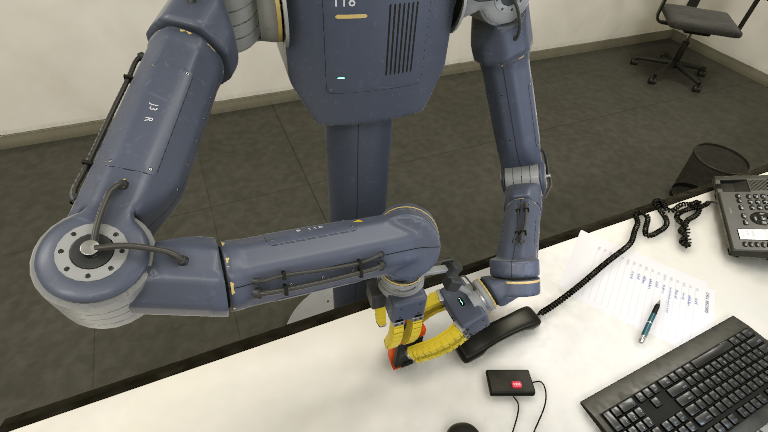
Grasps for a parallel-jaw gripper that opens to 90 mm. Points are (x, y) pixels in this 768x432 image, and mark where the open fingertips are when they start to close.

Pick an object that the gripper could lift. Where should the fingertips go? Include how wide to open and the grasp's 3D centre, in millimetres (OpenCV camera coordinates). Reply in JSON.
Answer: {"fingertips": [[505, 365], [511, 408]], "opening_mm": 81, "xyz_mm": [234, 320, 808]}

